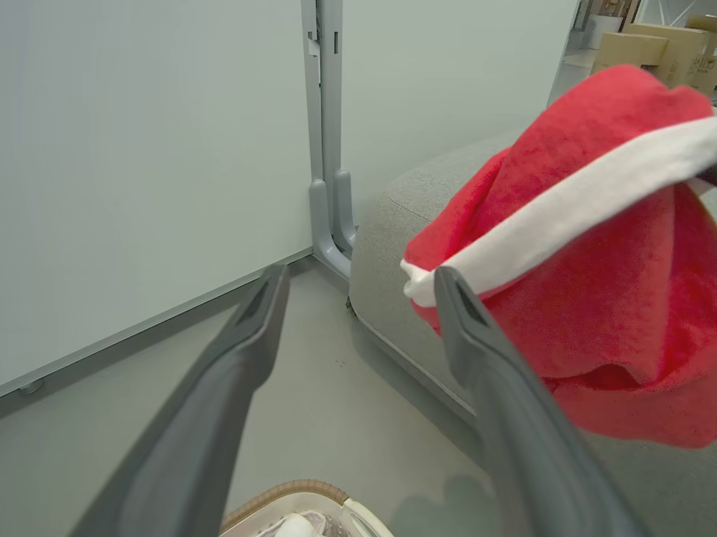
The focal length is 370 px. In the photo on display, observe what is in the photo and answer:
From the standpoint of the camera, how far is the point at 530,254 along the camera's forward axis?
13.2cm

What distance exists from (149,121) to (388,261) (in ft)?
1.270

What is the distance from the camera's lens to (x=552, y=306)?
0.162 meters

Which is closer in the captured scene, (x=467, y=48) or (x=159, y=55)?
(x=159, y=55)

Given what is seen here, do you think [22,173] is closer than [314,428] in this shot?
Yes

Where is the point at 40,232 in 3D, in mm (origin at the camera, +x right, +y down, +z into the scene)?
(-424, -48, 465)

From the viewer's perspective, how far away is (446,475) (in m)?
0.533

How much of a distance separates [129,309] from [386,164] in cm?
62.0

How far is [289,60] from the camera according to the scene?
58.8cm

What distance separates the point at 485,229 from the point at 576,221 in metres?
0.039

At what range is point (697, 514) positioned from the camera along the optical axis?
0.314 metres

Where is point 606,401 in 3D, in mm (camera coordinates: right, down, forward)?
(116, 63, 172)

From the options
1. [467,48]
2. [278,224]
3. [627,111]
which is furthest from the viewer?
[467,48]

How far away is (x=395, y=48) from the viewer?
72.5 cm

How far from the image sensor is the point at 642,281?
13.7 cm

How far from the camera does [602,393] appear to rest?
17.0 cm

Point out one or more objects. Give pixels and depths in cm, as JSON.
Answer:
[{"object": "garment", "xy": [621, 298], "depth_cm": 14.3}]

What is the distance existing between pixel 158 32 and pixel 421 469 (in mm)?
701
